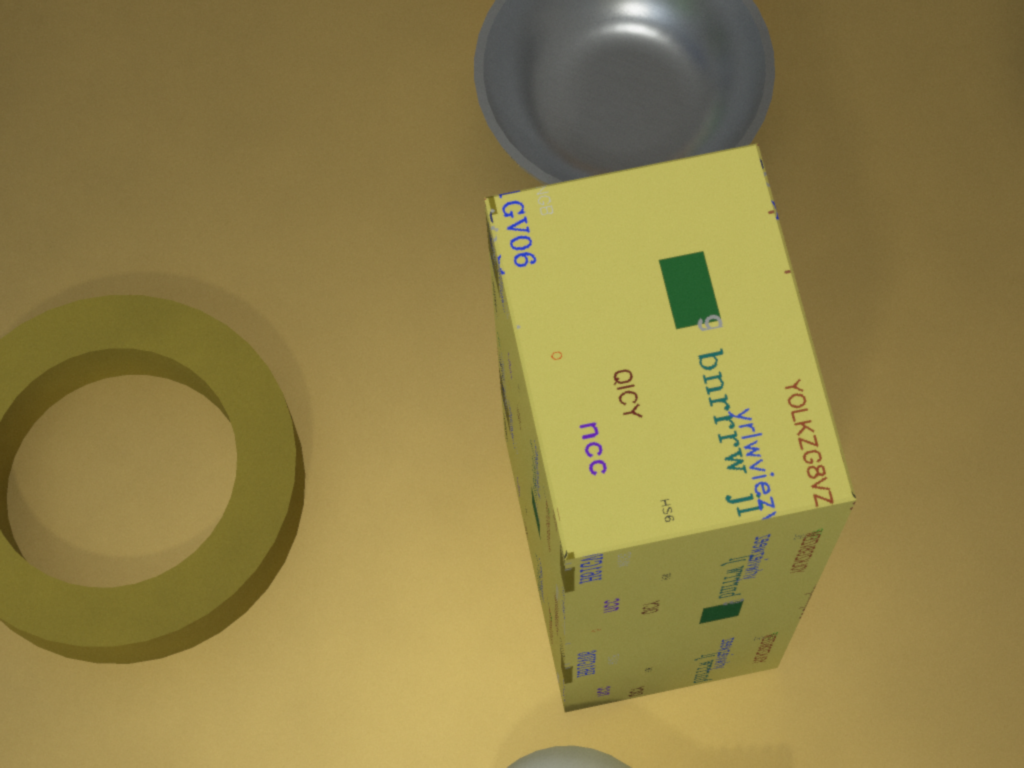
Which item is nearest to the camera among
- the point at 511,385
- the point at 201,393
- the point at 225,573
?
the point at 511,385

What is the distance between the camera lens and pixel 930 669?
0.615m

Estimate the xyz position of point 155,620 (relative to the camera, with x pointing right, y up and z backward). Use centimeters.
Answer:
(-10.5, -7.0, -60.2)

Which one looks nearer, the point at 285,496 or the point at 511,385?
the point at 511,385

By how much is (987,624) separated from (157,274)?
0.285m

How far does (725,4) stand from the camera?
67.1 centimetres

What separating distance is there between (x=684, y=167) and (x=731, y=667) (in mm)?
183

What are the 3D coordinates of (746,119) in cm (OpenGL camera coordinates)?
(7.6, 8.5, -65.8)

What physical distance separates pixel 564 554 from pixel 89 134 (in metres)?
0.306

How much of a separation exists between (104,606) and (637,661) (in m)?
0.160

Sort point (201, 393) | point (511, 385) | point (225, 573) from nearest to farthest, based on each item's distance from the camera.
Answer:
point (511, 385)
point (225, 573)
point (201, 393)

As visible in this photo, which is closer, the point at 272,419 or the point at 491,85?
the point at 272,419

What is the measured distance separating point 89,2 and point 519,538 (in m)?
0.241

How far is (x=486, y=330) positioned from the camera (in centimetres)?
65.6

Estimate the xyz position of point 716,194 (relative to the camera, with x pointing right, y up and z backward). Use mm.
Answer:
(48, 44, -475)

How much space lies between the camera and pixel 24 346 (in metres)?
0.632

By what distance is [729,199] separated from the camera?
0.475m

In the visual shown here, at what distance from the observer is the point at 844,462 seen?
0.453 metres

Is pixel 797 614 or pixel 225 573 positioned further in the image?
pixel 225 573

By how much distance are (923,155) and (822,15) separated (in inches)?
2.40

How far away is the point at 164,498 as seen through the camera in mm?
640

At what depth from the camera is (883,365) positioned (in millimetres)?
649

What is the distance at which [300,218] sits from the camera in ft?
2.202
